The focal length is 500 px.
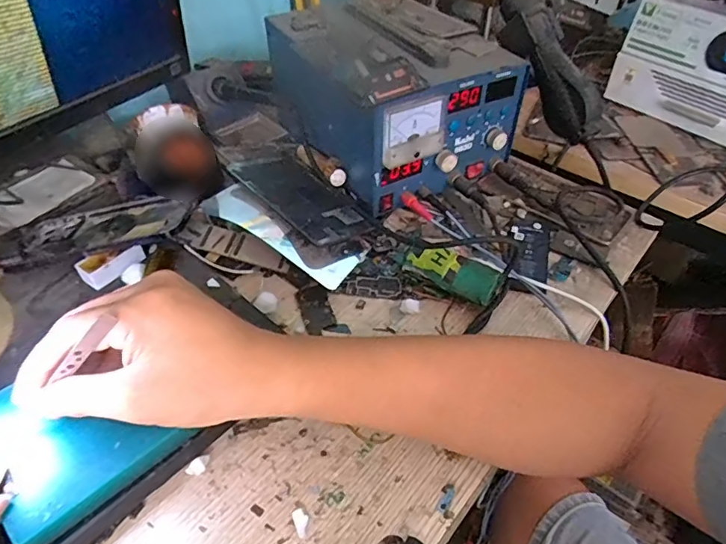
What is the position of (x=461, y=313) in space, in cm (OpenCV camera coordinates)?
(8.7, 3.6, 43.3)

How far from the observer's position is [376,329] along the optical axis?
427mm

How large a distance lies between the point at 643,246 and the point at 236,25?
66.1cm

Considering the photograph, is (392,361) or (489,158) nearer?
(392,361)

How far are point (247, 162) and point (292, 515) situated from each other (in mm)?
347

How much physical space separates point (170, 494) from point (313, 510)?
94 millimetres

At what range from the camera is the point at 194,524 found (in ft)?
1.081

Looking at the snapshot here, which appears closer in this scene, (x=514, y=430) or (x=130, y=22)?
(x=514, y=430)

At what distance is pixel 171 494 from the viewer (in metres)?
0.343

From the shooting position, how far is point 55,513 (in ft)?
0.983

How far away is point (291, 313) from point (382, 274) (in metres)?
0.088

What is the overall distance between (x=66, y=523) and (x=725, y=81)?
0.770 m

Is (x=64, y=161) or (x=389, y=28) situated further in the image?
(x=64, y=161)

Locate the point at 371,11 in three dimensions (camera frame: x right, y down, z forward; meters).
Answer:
(0.010, -0.280, 0.535)

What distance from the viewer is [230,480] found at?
347 millimetres

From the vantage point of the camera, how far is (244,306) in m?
0.428

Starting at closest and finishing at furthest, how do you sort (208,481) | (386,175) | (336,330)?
(208,481) < (336,330) < (386,175)

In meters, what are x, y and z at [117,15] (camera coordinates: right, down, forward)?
(-0.239, -0.252, 0.510)

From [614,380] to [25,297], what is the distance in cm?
45.1

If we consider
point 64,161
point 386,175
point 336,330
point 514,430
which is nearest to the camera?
point 514,430

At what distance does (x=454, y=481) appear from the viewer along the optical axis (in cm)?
33.9

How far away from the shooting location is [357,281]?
45.9cm

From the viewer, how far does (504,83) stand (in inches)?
18.83
